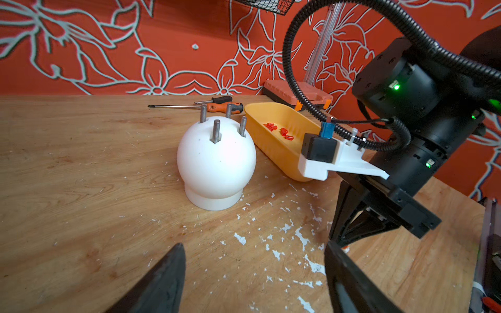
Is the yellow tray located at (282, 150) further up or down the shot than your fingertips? The yellow tray located at (282, 150) is further up in the shot.
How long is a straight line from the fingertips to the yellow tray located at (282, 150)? 0.270 meters from the fingertips.
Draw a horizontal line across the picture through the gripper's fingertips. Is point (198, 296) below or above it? Point (198, 296) appears below the gripper's fingertips in the picture.
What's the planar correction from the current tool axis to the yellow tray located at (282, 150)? Shift 0.059 meters right and 0.070 meters down.
